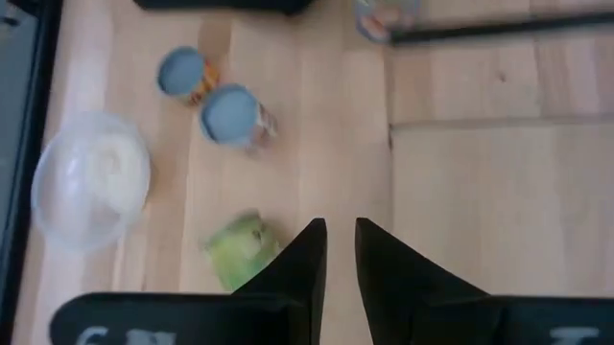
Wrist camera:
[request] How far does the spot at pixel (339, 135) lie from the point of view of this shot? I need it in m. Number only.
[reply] 0.335
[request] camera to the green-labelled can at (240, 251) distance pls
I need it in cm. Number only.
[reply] 27.4
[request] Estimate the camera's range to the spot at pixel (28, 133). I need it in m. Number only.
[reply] 0.436
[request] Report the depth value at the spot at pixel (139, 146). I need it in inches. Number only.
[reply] 14.5
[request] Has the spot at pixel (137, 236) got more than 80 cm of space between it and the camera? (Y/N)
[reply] N
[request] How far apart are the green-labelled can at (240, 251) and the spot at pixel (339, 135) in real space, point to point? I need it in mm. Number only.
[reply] 157
